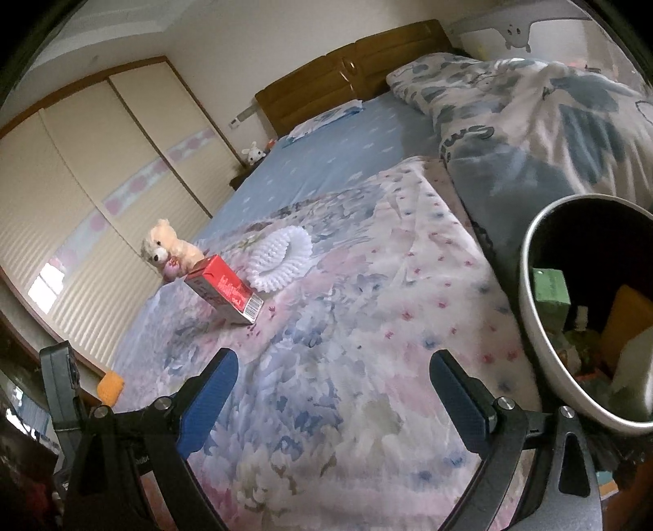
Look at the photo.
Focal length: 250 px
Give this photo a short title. Gripper over a floral bed
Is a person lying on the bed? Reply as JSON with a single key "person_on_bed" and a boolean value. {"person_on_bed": false}
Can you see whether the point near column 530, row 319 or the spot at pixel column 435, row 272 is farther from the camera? The spot at pixel column 435, row 272 lies farther out.
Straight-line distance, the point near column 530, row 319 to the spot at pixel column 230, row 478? Around 0.236 m, point to point.
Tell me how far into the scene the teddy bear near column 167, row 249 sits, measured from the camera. It's 0.562 m away.
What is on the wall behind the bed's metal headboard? The headboard is brown wood, not metal.
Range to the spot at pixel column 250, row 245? 0.427 m from the camera.
